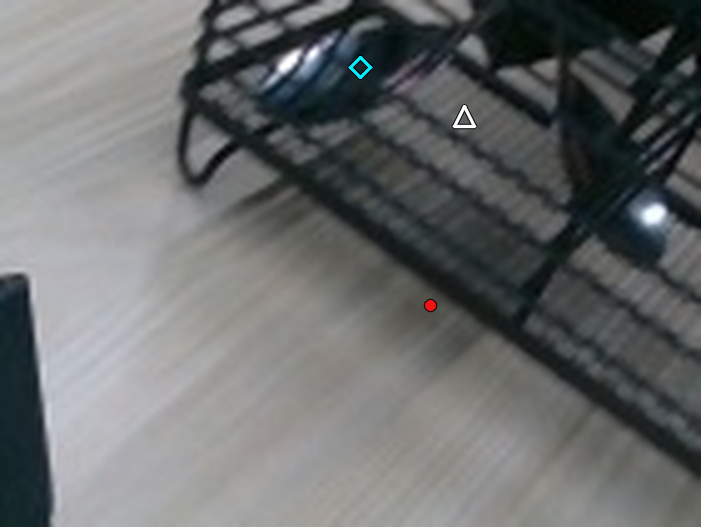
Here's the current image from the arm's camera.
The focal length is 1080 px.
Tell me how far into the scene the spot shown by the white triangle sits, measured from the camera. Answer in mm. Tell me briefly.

339 millimeters or so.

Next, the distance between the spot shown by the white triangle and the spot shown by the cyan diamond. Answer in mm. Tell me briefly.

Just about 82 millimeters.

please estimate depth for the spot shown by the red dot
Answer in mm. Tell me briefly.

It's roughly 270 millimeters from the lens.

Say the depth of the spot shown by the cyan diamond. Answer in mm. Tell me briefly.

Maybe 264 millimeters.

